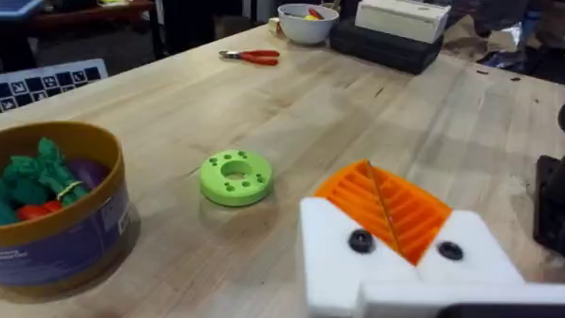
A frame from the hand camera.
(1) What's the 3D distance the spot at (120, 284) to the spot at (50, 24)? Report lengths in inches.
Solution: 50.5in
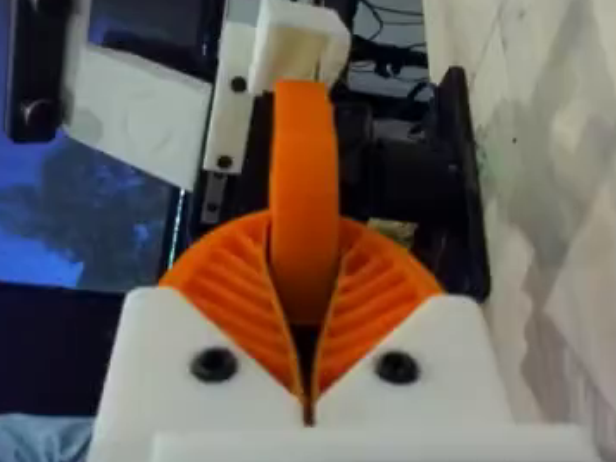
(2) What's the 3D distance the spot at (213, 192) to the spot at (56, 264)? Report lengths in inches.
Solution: 87.7in
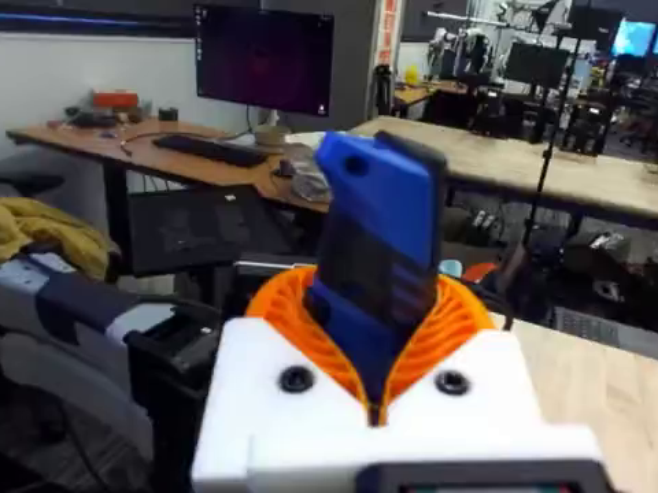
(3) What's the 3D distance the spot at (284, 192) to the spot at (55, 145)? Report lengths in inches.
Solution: 33.1in
